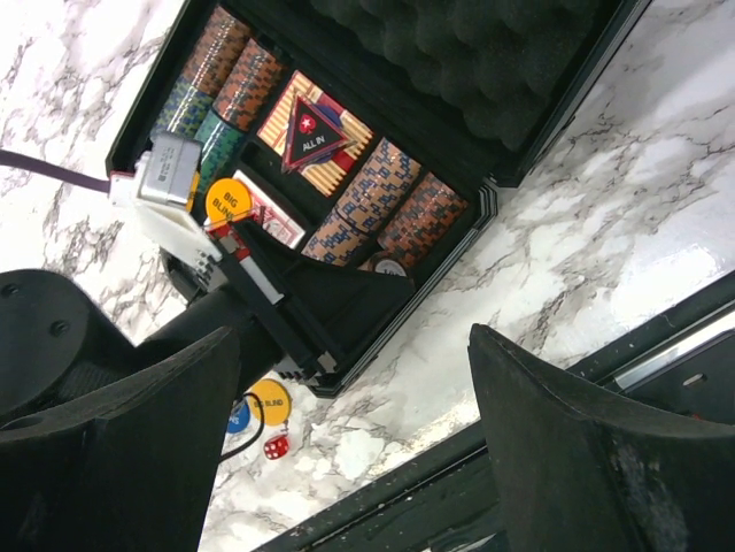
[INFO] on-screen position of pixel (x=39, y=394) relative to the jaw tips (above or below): below
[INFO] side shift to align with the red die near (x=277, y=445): left: 8.6cm
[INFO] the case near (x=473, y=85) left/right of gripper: right
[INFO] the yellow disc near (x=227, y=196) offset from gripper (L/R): left: 12.3cm
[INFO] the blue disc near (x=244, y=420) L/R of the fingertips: left
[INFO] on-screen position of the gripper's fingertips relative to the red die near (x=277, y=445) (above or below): above
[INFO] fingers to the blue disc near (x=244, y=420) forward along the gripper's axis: 10.9cm
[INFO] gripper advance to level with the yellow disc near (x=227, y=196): 24.2cm
